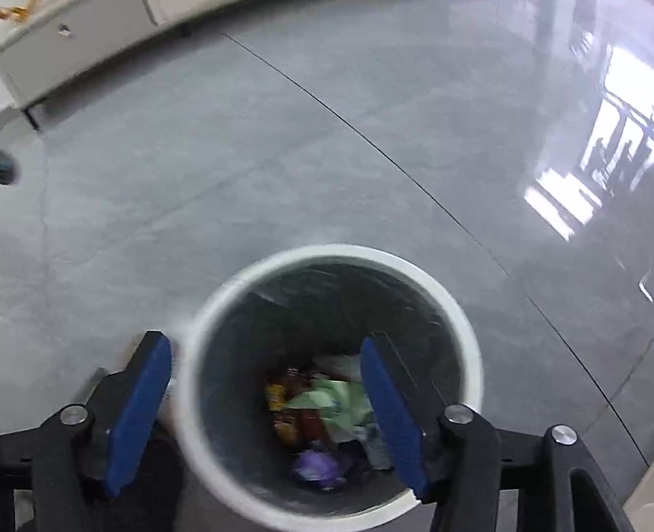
- how far away is the dark liner @ <420, 319> from the camera in this shot
Measure in inches. No need to be exact.
- roughly 13 inches
- how far away is point <312, 222> from the camera in this shot
Measure in inches. No need to be exact.
- roughly 28 inches
- how far away is point <296, 396> from the camera in this shot
Measure in inches. No need to be exact.
- roughly 16 inches
- how far away is point <95, 29> from the camera in this shot
Measure in inches. No need to be exact.
- roughly 39 inches
- how far away is point <79, 180> from the camera in this shot
Measure in inches. No need to be exact.
- roughly 34 inches
- how far away is point <580, 148> from the camera in this shot
Measure in inches. No need to be exact.
- roughly 30 inches
